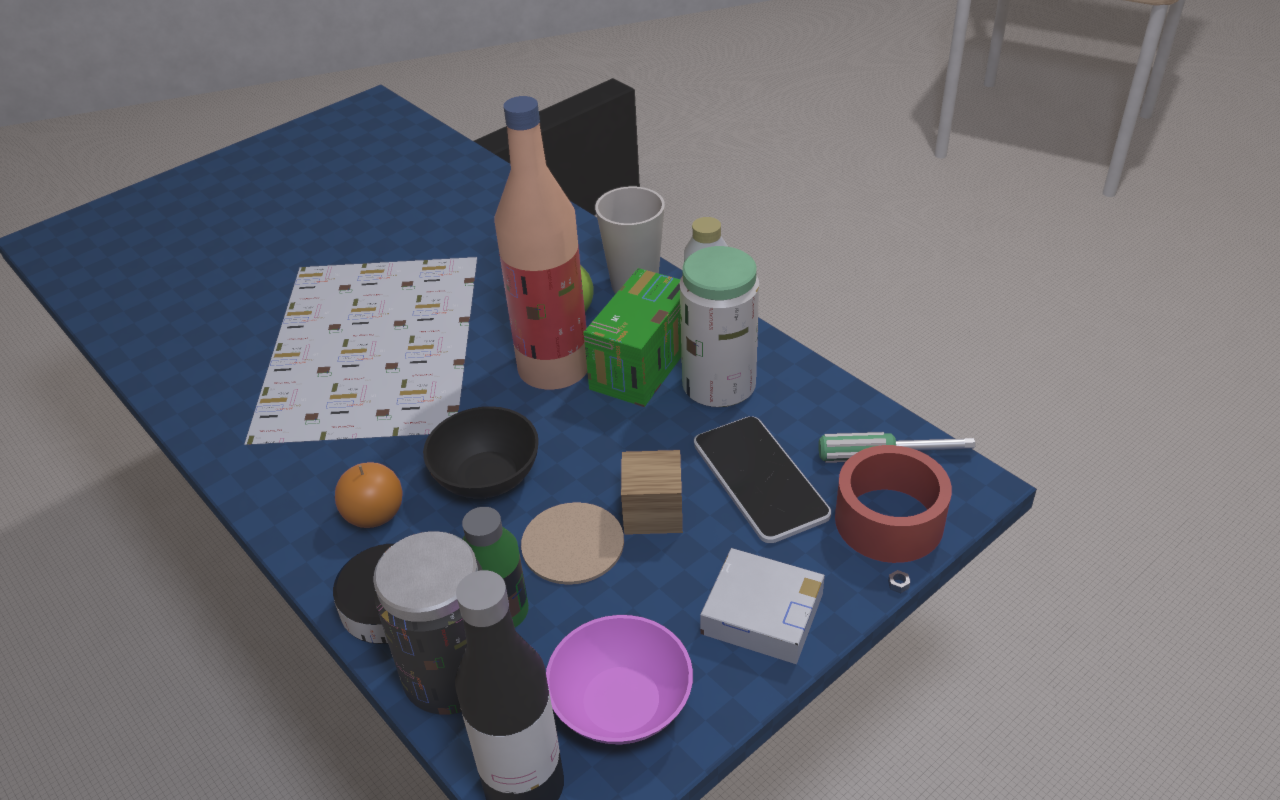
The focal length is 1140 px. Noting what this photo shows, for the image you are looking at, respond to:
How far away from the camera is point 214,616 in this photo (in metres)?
1.753

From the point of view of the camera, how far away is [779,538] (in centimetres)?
100.1

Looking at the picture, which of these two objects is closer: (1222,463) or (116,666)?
(116,666)

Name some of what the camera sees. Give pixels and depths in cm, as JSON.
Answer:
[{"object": "bowl", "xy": [619, 679], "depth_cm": 90.3}, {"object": "jar", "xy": [719, 325], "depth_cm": 105.7}]

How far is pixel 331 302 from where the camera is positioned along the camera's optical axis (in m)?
1.291

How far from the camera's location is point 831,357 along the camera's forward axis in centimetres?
213.5

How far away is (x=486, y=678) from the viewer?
71.9 centimetres

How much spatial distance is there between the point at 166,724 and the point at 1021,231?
73.47 inches

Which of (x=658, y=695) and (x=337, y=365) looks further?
(x=337, y=365)

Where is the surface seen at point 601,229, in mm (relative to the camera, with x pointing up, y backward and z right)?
(183, -1220, -41)

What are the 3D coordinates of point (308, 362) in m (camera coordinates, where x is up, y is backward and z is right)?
(0.040, -1.215, -0.354)

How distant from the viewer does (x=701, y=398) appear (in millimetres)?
1127

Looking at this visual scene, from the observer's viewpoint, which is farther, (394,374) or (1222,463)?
(1222,463)

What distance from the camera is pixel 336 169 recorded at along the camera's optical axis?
1506mm

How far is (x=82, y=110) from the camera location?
2.977m

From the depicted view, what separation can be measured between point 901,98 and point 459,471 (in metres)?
2.118

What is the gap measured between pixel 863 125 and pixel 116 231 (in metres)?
1.852

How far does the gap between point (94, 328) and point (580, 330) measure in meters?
0.569
